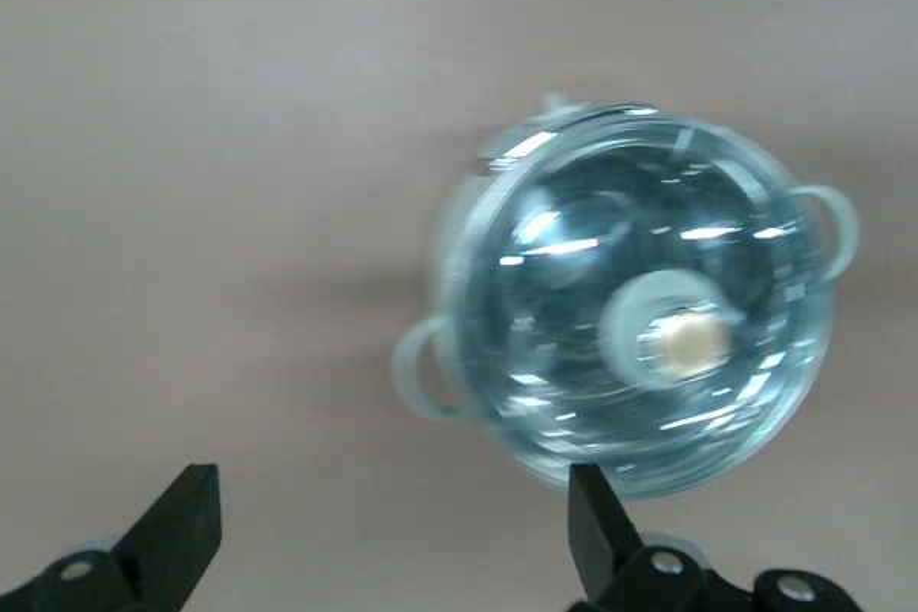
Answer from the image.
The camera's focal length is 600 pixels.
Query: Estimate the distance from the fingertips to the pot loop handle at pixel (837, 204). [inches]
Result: 16.0 in
